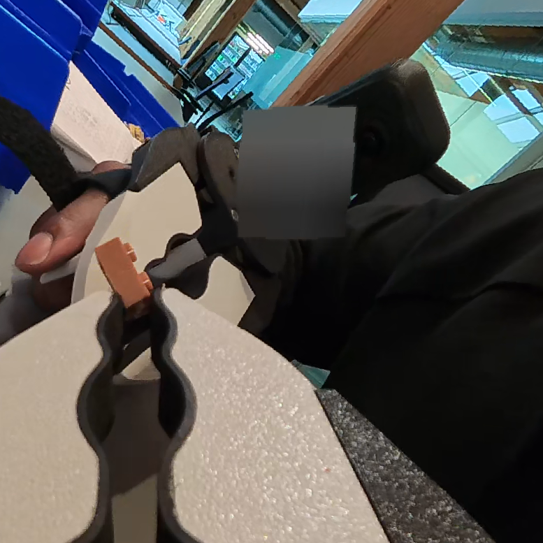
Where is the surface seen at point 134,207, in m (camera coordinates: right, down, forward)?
(-0.050, -0.022, 0.198)

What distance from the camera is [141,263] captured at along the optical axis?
19.0 cm

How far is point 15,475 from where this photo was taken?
0.225 feet

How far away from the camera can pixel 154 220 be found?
0.677 feet

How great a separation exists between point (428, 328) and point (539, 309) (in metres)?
0.060

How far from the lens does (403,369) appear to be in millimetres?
379

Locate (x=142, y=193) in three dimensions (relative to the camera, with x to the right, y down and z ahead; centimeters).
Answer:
(-4.9, -2.8, 20.6)

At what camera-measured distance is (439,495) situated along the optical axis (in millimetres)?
80

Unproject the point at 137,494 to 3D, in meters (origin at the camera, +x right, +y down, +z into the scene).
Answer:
(-0.060, 0.099, 0.233)

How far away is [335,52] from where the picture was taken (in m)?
1.793

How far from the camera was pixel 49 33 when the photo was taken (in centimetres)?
45.2

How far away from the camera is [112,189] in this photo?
22.1cm

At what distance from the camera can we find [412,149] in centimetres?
25.2
